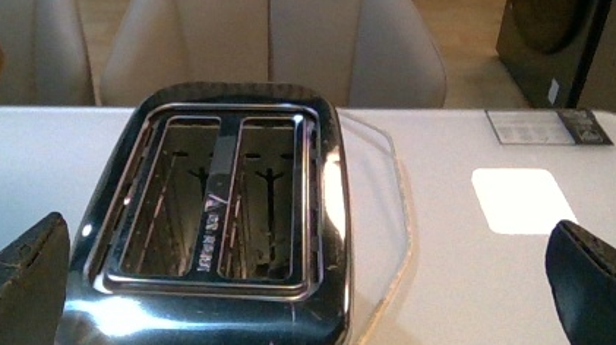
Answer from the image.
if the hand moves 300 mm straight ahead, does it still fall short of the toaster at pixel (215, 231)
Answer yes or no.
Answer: No.
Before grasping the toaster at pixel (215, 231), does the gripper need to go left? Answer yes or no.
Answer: Yes.
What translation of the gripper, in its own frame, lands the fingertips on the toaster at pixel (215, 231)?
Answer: 33 mm left, 155 mm down, 173 mm forward.
